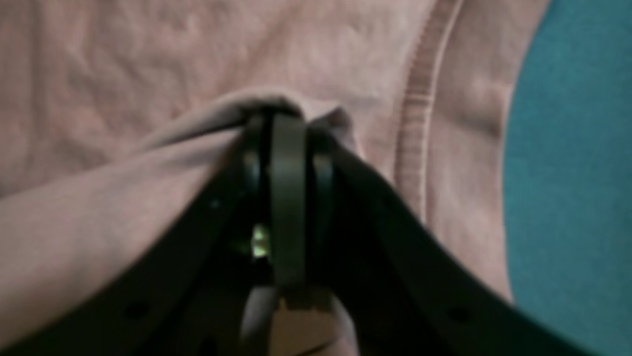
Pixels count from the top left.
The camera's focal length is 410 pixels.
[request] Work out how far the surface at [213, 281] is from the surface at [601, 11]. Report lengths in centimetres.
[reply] approximately 12.5 centimeters
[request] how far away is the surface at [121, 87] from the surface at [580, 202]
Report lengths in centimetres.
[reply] approximately 14.9 centimeters
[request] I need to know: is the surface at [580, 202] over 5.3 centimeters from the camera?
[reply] yes
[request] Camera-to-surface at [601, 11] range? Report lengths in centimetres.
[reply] approximately 11.4 centimeters
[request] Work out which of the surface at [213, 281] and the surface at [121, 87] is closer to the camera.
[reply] the surface at [213, 281]
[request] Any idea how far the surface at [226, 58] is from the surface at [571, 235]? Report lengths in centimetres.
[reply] approximately 11.6 centimeters
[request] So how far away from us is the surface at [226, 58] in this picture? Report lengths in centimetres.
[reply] approximately 13.2 centimeters
